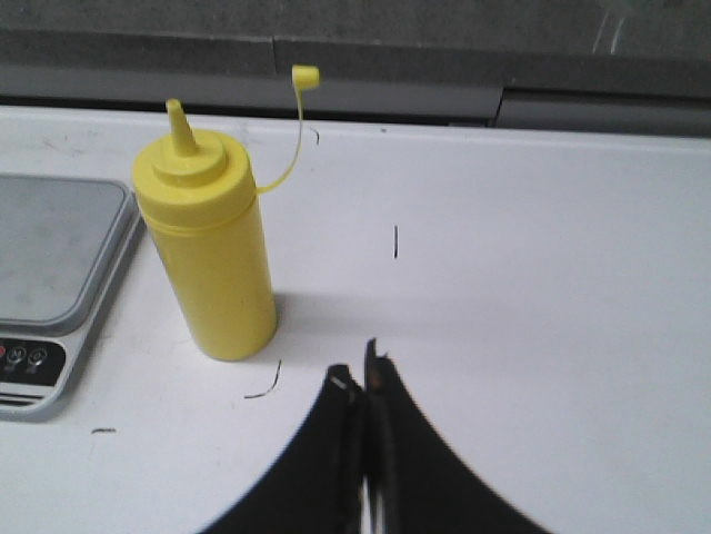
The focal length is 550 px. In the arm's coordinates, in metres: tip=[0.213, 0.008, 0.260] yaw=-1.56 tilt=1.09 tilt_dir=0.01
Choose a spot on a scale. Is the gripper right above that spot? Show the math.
Scale: pixel (70, 233)
Where the gripper would land: below the picture
Error right in the picture ~ -0.221 m
Error up in the picture ~ 0.237 m
Picture right, in the arm's axes = (cos(yaw), sin(yaw)) = (cos(-1.56), sin(-1.56)) = (0.011, -1.000)
Picture up, in the arm's axes = (-sin(yaw), cos(yaw)) = (1.000, 0.011)
Move = error right * picture right + error up * picture up = -0.221 * (0.011, -1.000) + 0.237 * (1.000, 0.011) = (0.235, 0.224) m
Target = tip + move = (0.213, 0.008) + (0.235, 0.224) = (0.448, 0.232) m
Distance to move = sqrt(0.235**2 + 0.224**2) = 0.325 m
Lined up (within 0.02 m)? 0.325 >= 0.02, so no
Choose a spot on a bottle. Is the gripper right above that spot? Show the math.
Bottle: pixel (193, 180)
Where the gripper would land: below the picture
Error right in the picture ~ -0.083 m
Error up in the picture ~ 0.155 m
Picture right, in the arm's axes = (cos(yaw), sin(yaw)) = (cos(-1.56), sin(-1.56)) = (0.011, -1.000)
Picture up, in the arm's axes = (-sin(yaw), cos(yaw)) = (1.000, 0.011)
Move = error right * picture right + error up * picture up = -0.083 * (0.011, -1.000) + 0.155 * (1.000, 0.011) = (0.154, 0.085) m
Target = tip + move = (0.213, 0.008) + (0.154, 0.085) = (0.367, 0.093) m
Distance to move = sqrt(0.154**2 + 0.085**2) = 0.176 m
Lined up (within 0.02 m)? 0.176 >= 0.02, so no
